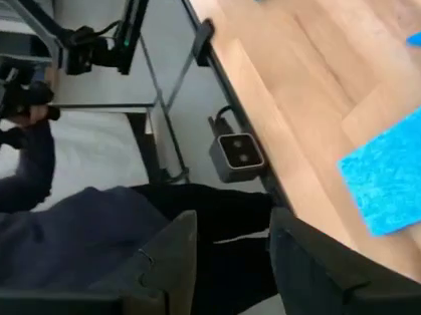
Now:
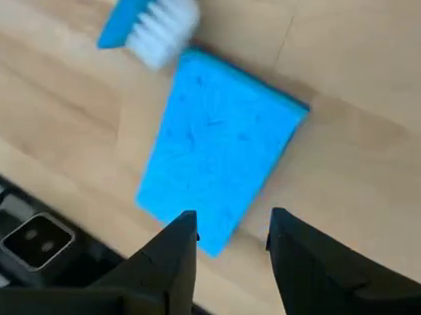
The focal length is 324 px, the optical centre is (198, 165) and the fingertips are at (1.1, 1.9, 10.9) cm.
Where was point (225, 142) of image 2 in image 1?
out of view
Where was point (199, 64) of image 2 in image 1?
out of view
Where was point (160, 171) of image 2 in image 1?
[377, 151]
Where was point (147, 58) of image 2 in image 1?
out of view
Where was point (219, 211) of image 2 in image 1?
[406, 205]
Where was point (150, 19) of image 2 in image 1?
out of view
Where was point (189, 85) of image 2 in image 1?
out of view
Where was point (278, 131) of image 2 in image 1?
out of view
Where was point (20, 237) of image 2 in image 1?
[230, 141]
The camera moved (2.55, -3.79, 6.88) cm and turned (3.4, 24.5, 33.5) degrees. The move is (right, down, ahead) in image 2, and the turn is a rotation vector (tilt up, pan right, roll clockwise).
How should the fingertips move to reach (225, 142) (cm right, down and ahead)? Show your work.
Match in image 1: out of view, so can't triangulate
Depth ≈ 15.6 cm
Right of the camera = (x - centre x) * depth / focal length = (225 - 198) * 15.6 / 324 = 1.3 cm
Down from the camera = (y - centre y) * depth / focal length = (142 - 165) * 15.6 / 324 = -1.1 cm
From the fingertips = (right, down, depth) - fingertips = (1.3, -1.1, 15.6) - (1.1, 1.9, 10.9) = (0.2, -3.0, 4.7) cm
Between the fingers? no
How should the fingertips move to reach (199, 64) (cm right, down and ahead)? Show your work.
Match in image 1: out of view, so can't triangulate
Depth ≈ 14.4 cm
Right of the camera = (x - centre x) * depth / focal length = (199 - 198) * 14.4 / 324 = 0.0 cm
Down from the camera = (y - centre y) * depth / focal length = (64 - 165) * 14.4 / 324 = -4.5 cm
From the fingertips = (right, down, depth) - fingertips = (0.0, -4.5, 14.4) - (1.1, 1.9, 10.9) = (-1.1, -6.4, 3.5) cm
Between the fingers? no
